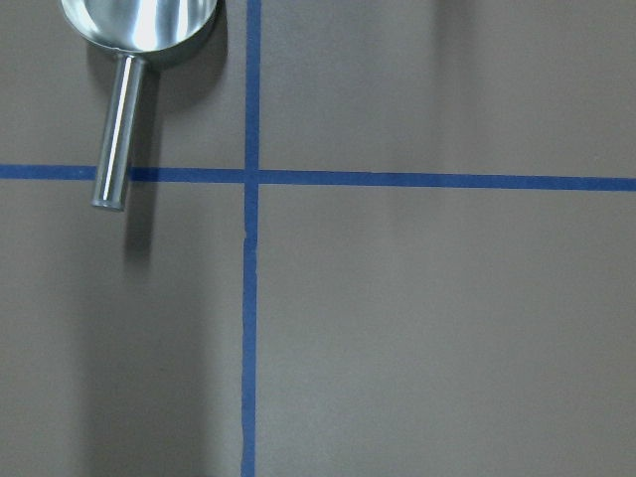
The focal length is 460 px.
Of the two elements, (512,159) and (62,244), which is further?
(512,159)

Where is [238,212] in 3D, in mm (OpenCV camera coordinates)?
(-58, -18, 329)

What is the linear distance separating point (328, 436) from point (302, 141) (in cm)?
21.5

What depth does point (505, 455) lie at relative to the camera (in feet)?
1.124

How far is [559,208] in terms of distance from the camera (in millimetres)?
345

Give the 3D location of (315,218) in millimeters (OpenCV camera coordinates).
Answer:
(-3, -14, 333)

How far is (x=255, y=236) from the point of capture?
33.0 centimetres

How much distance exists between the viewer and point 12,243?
1.043 ft

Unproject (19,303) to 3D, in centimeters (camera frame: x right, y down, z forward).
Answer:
(-20.8, 4.6, 31.9)

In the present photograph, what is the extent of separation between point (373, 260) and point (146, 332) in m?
0.169

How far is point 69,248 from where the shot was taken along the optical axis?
0.321 metres

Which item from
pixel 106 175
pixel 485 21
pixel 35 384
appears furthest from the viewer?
pixel 485 21

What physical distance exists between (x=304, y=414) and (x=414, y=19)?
300mm

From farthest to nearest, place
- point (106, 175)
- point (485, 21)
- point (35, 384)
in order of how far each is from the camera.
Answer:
point (485, 21)
point (35, 384)
point (106, 175)

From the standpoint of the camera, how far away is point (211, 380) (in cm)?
32.8

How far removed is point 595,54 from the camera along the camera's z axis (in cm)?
34.7

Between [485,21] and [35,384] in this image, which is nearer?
[35,384]

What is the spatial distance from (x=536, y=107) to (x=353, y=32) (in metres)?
0.147

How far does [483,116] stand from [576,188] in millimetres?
90

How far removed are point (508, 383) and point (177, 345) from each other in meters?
0.244

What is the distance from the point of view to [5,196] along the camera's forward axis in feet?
1.042

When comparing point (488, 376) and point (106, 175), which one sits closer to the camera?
point (106, 175)

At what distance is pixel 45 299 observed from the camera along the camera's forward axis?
32.0cm
